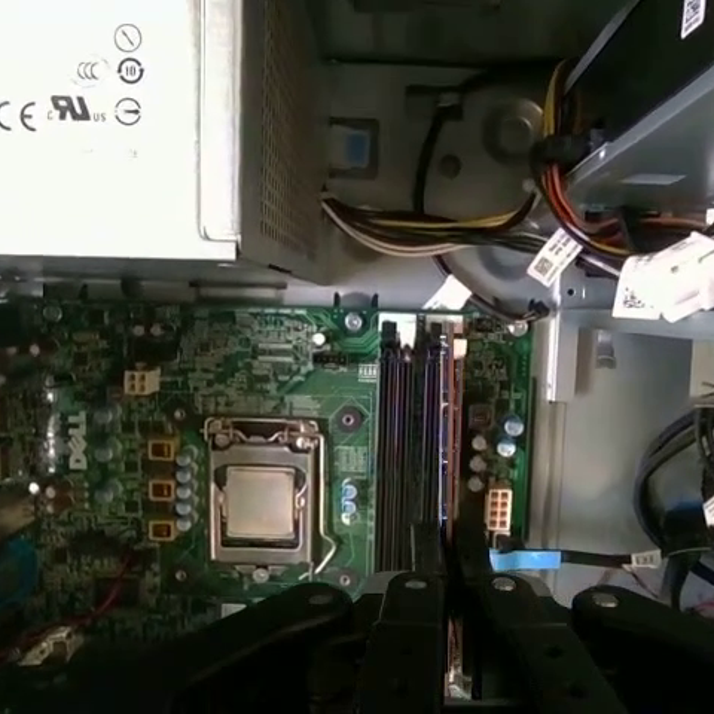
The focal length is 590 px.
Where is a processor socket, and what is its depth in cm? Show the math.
Position in the image: (267, 461)
Edge pixels: (265, 419), (272, 564)
Apparent size = sqrt((272 - 265)^2 + (564 - 419)^2) = 145 px
Physical size: about 6.6 cm
Depth = focal length * physical size / apparent size = 590 * 6.6 / 145 = 26.9 cm
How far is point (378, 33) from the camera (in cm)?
22.5
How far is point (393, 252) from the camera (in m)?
0.250
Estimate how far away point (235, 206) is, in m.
0.113
